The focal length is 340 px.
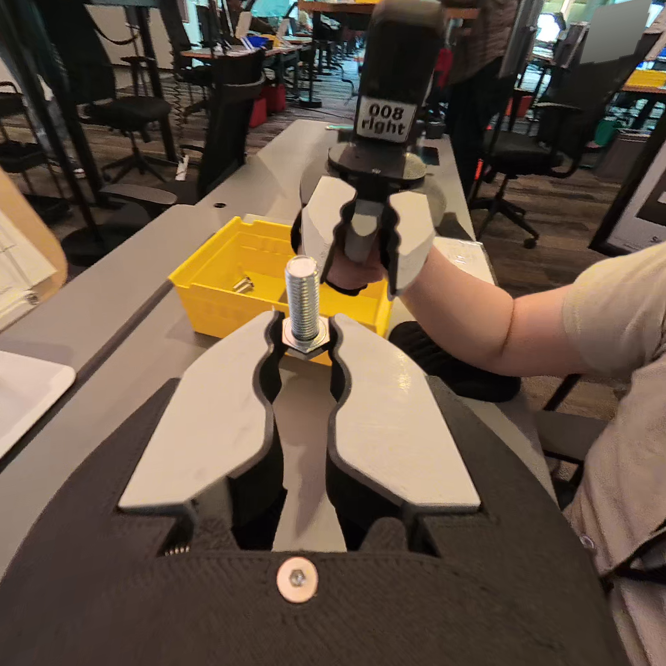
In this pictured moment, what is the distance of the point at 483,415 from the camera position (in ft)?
1.483

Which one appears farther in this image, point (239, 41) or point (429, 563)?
point (239, 41)

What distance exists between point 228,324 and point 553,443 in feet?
1.768

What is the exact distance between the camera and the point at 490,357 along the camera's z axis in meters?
0.432

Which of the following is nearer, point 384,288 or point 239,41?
point 384,288

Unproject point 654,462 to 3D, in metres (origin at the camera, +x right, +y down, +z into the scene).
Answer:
(0.278, 0.114, 0.320)

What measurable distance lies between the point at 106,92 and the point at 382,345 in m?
3.304

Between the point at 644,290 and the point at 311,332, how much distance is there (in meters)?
0.366

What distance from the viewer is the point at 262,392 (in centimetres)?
8.8

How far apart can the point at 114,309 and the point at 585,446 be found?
783mm

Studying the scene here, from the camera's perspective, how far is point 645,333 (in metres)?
0.339

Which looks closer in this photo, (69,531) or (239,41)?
(69,531)

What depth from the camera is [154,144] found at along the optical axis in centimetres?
337.8

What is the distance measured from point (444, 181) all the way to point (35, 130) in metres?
2.292

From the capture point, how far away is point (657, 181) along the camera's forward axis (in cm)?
71.2

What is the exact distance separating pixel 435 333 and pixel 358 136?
238 millimetres

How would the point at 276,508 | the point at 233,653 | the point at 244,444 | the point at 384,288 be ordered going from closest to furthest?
the point at 233,653, the point at 244,444, the point at 276,508, the point at 384,288

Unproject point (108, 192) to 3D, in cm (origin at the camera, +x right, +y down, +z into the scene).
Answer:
(-73.5, -45.5, 108.0)

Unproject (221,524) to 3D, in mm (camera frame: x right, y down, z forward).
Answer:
(-20, 34, 58)

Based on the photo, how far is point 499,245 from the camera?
2407 mm

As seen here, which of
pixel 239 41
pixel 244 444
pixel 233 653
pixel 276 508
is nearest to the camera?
pixel 233 653

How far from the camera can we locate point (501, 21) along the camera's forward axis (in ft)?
5.751

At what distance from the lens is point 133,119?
7.544ft
